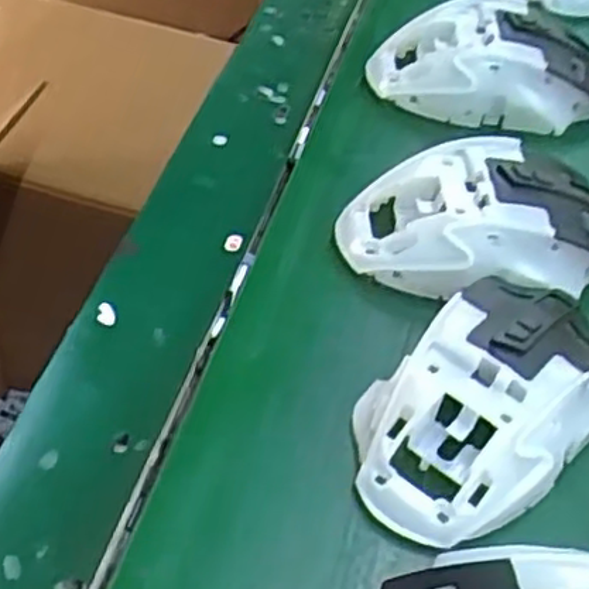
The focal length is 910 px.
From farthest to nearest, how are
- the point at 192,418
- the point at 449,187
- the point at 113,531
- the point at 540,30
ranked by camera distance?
the point at 540,30 → the point at 449,187 → the point at 192,418 → the point at 113,531

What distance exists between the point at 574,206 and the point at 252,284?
5.15 inches

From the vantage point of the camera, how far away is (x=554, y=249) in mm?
359

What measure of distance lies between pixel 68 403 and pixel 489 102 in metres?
0.240

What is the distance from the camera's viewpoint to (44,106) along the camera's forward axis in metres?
0.857

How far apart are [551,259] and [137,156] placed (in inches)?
23.30

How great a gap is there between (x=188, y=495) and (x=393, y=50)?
0.253 m

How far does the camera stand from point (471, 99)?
1.414 feet

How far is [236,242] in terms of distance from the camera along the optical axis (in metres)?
0.373

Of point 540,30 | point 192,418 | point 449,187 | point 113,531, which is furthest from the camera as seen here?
point 540,30

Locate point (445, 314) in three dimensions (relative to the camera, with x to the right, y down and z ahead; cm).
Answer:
(5.2, 0.7, 31.7)

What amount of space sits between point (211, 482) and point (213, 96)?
206 millimetres

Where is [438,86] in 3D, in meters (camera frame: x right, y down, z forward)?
(0.067, -0.097, 0.432)

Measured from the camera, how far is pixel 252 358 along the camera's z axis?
35.3 centimetres

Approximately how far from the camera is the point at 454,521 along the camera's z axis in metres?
0.292

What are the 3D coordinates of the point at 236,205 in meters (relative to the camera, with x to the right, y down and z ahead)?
(-0.024, -0.037, 0.383)

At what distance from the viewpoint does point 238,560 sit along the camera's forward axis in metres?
0.296

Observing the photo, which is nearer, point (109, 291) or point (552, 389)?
point (552, 389)

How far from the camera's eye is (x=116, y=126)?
2.843 feet

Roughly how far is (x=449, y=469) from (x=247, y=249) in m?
0.126

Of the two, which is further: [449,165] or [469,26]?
[469,26]

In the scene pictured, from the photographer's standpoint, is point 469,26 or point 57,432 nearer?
point 57,432

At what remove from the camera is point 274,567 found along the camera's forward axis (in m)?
0.294
